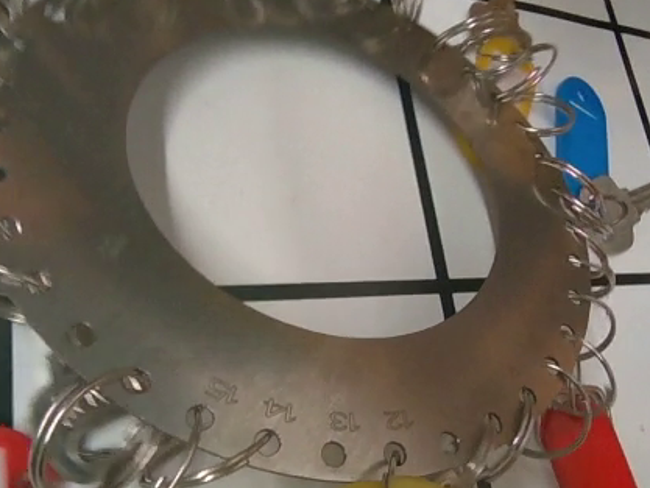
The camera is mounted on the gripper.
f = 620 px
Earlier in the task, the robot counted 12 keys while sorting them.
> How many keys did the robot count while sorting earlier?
12 keys
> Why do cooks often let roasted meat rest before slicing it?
Resting helps the meat hold on to its juices when it is cut.
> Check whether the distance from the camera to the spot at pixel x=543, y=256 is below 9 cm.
No.
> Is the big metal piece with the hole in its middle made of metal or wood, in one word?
Metal
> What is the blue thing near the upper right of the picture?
A plastic key tag
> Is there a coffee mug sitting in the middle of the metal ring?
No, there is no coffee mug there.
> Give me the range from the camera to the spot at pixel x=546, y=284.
15.7 cm.
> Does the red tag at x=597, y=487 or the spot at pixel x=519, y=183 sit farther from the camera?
The spot at pixel x=519, y=183.
